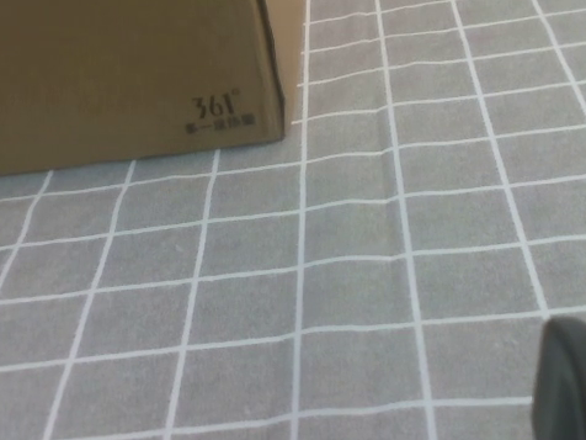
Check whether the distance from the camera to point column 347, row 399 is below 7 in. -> No
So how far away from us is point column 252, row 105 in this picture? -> 15.2 in
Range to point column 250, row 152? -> 15.8 in
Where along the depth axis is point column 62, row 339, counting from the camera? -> 12.6 in
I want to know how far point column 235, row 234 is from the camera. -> 13.8 in
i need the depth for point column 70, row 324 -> 12.8 in
